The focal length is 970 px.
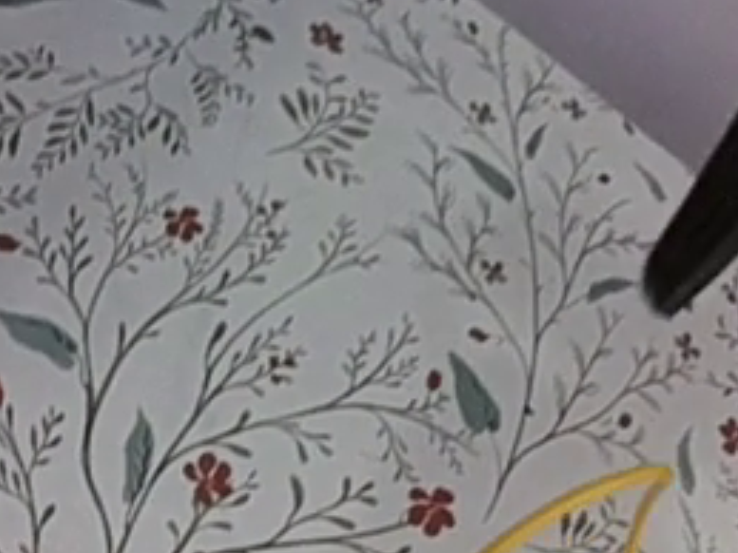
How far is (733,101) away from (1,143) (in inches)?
15.71

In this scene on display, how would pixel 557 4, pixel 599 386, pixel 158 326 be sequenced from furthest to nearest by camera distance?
pixel 557 4 > pixel 599 386 > pixel 158 326

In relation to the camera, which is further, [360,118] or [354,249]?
[360,118]

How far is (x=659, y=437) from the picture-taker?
1.246 feet

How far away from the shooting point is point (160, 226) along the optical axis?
0.323 meters

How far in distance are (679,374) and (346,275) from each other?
16.0 centimetres

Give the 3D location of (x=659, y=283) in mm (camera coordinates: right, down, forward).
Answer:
(38, 1, 122)

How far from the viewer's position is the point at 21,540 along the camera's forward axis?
0.814 ft

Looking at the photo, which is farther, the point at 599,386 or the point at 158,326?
the point at 599,386

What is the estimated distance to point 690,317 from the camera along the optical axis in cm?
42.9

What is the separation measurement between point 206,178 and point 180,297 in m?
0.052

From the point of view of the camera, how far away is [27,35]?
335mm

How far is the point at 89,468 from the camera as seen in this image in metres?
0.268

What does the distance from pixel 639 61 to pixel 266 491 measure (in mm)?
354

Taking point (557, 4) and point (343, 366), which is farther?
point (557, 4)

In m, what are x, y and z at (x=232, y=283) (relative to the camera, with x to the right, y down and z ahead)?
(-0.046, 0.003, 0.325)

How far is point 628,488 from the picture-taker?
35.8cm

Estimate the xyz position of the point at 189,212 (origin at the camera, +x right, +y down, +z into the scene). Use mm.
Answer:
(-62, -22, 330)

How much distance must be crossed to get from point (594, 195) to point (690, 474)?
0.138 m

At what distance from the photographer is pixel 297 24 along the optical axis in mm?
407

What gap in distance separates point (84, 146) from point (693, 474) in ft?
0.881

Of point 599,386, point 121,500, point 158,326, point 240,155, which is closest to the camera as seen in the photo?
point 121,500

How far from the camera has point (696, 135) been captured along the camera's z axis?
546 millimetres
